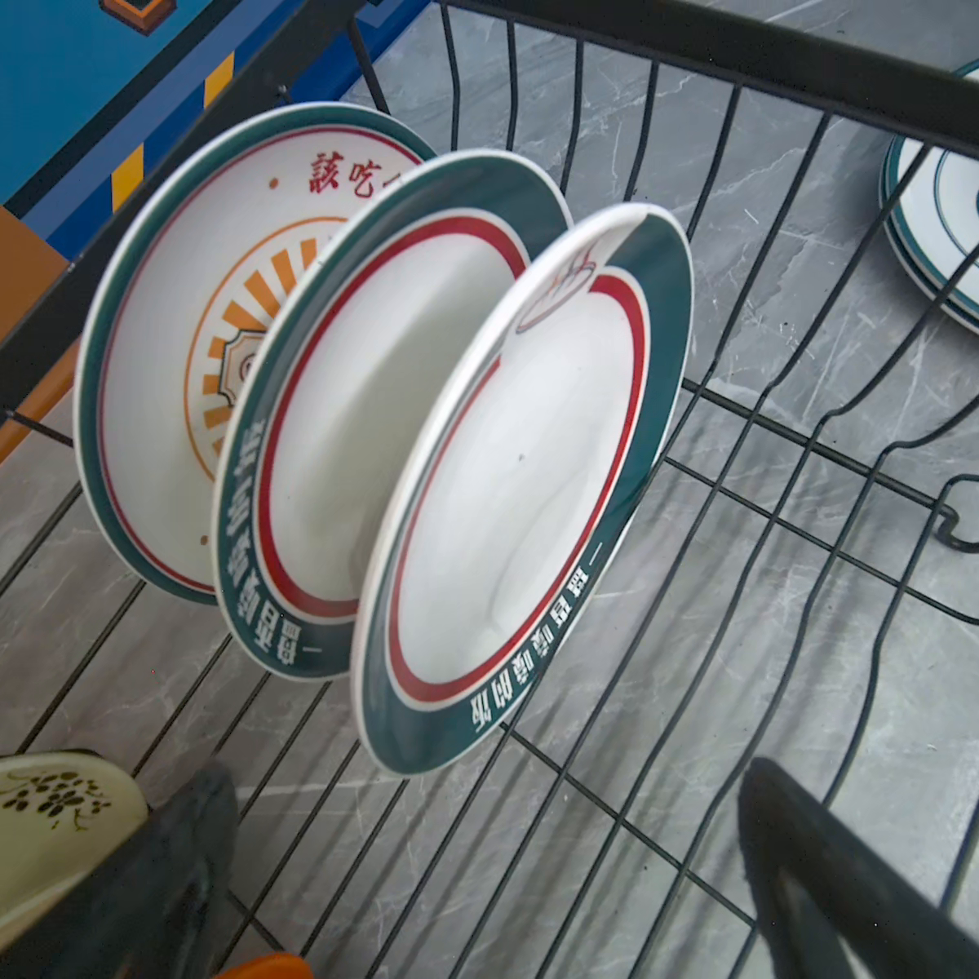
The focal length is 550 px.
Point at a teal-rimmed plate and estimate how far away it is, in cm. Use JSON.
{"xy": [533, 457], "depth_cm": 17.7}
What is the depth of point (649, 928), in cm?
22.0
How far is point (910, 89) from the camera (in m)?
0.14
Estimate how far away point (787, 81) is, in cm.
14.8
